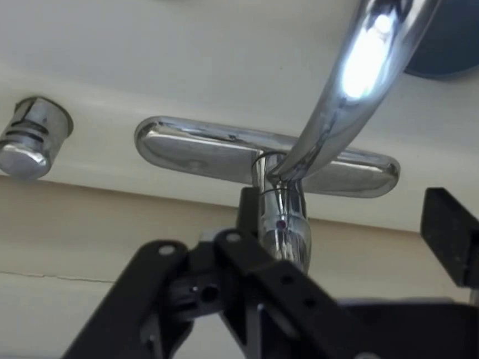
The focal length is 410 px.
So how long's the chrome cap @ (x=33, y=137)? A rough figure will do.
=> 66 millimeters
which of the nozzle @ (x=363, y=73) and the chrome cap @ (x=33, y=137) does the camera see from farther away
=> The chrome cap
